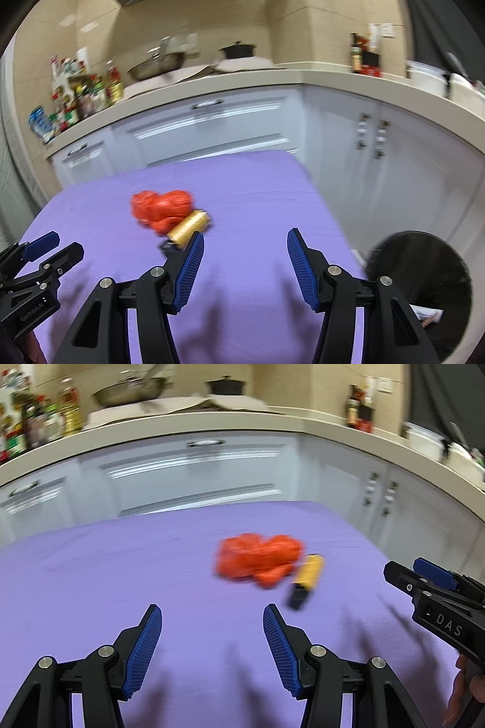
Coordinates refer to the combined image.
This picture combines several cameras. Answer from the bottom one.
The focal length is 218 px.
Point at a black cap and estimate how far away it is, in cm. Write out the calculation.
Location: (299, 597)
Edge pixels: (291, 608), (303, 585)
Apparent size = √((303 - 291)² + (608 - 585)²) = 26 px
True size ≈ 2.6 cm
Distance = focal length × true size / apparent size = 218 × 2.6 / 26 = 21.8 cm
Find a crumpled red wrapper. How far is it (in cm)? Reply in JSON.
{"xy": [258, 556], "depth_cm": 22.5}
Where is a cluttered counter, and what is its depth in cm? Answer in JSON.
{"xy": [177, 418], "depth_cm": 54.1}
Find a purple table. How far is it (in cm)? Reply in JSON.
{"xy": [72, 581], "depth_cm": 25.0}
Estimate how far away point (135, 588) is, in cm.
24.3
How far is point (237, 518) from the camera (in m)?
0.368
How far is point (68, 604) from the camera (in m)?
0.219
